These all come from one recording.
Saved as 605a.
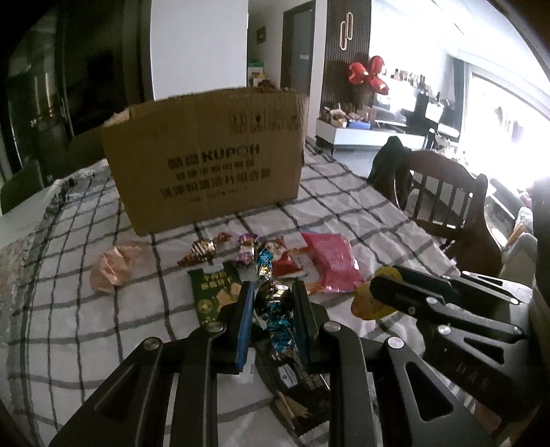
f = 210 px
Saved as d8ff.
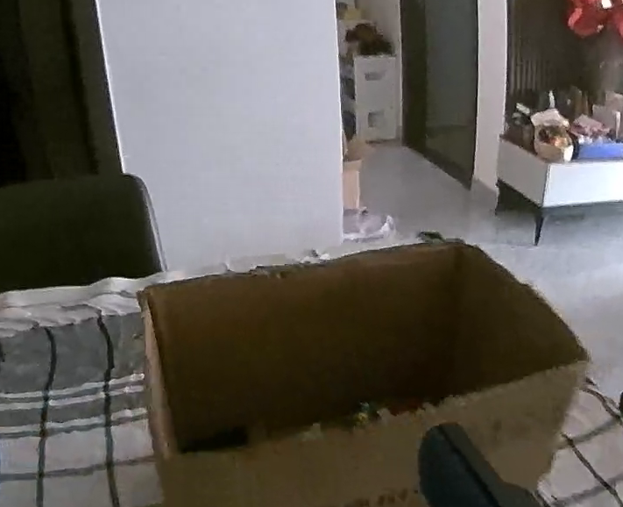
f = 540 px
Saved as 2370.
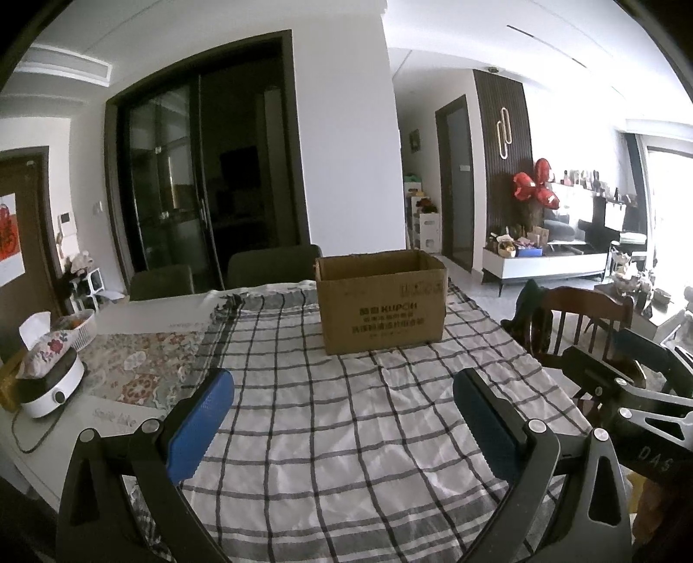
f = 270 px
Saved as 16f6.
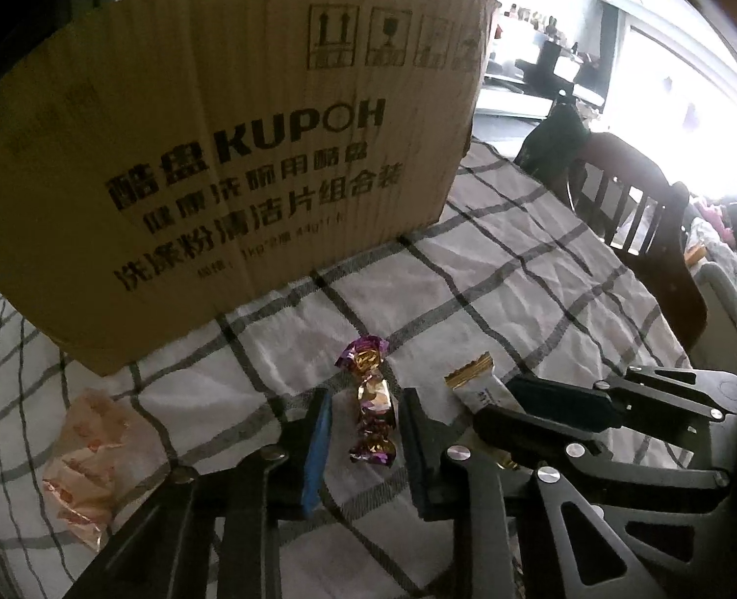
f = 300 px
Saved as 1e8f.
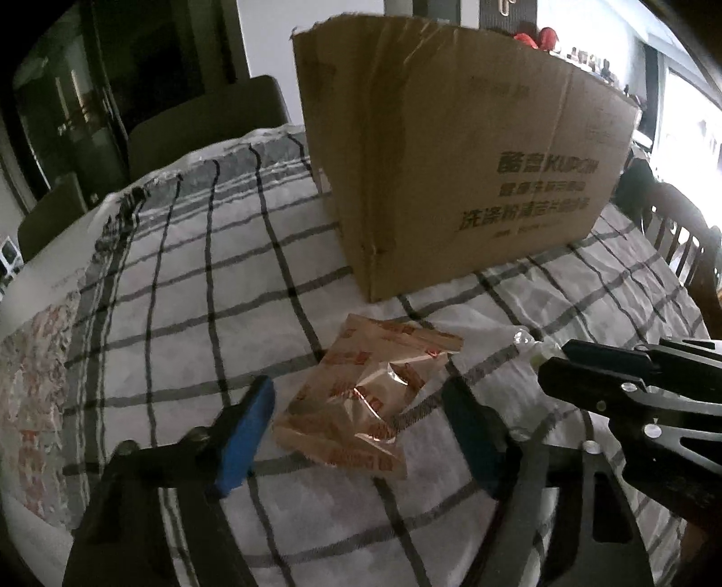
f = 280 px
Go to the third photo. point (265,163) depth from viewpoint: 1584 mm
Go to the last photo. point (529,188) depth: 122 mm
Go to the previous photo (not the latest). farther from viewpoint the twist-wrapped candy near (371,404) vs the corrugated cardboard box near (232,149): The twist-wrapped candy
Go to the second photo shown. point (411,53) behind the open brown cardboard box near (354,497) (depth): 3090 mm
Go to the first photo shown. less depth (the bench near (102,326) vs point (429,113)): The bench near (102,326)
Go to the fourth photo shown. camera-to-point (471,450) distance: 73 mm
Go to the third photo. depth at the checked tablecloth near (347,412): 357 mm
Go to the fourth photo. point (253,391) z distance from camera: 123 mm
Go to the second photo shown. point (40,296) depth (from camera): 595 mm
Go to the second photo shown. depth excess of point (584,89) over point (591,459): 2021 mm
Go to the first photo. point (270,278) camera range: 128 mm
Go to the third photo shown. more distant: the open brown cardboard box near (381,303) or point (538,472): The open brown cardboard box near (381,303)
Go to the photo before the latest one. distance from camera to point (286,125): 86 mm
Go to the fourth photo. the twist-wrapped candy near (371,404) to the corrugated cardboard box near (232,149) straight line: 103 mm
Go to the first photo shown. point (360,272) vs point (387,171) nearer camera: Point (360,272)
